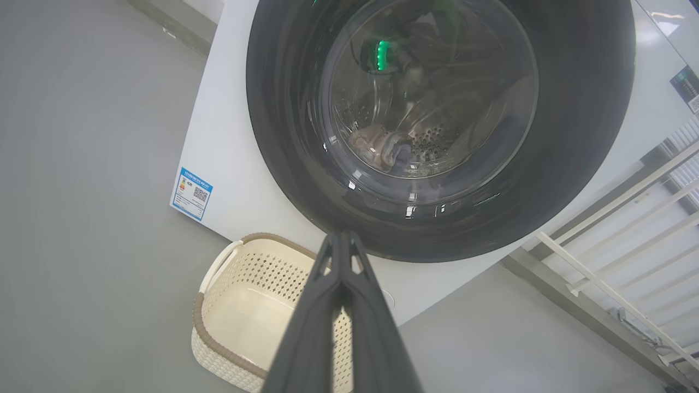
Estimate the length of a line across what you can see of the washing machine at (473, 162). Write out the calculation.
True span ≈ 74.9 cm
Endpoints: (180, 162), (637, 162)
Span in the image = 637 - 180 = 457 px
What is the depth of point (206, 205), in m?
0.546
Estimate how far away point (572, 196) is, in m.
0.356
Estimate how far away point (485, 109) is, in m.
0.364
